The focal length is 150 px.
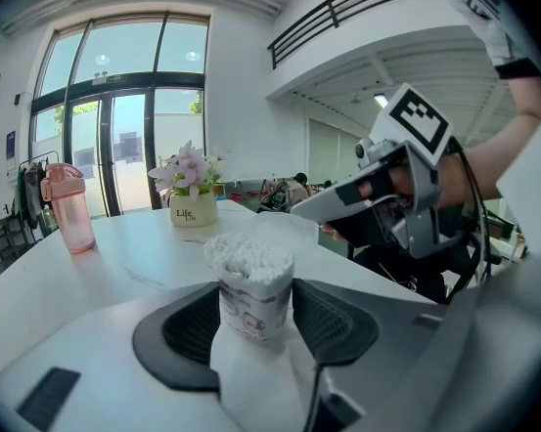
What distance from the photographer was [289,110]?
8.696 feet

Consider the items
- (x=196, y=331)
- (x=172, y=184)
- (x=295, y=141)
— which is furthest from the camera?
(x=295, y=141)

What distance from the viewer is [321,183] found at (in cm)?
387.7

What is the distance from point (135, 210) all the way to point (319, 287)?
2.93m

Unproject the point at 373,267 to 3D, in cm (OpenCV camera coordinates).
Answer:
(53.8, 26.7, 68.0)

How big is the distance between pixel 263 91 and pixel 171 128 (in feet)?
5.90

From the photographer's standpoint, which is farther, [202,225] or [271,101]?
[271,101]

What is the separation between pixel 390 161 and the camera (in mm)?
108

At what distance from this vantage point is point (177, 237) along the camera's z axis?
27.5 cm

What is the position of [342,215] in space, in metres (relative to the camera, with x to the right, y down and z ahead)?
(0.067, 0.000, 0.132)

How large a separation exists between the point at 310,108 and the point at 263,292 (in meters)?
3.87

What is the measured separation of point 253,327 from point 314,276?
0.350 ft

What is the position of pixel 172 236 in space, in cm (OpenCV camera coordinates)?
(-21.2, 4.5, 28.2)

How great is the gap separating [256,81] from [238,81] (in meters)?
0.37

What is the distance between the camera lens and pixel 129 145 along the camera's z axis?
5.182ft

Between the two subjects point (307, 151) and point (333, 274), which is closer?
point (333, 274)

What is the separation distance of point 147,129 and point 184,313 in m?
2.84

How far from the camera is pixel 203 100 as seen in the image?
1.99 meters

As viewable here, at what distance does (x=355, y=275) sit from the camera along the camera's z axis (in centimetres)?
18.3

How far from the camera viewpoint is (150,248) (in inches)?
8.90

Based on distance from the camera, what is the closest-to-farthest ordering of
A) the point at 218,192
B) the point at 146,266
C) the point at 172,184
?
the point at 146,266
the point at 172,184
the point at 218,192

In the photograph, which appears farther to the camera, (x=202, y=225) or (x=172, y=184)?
(x=202, y=225)

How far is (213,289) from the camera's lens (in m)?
0.09
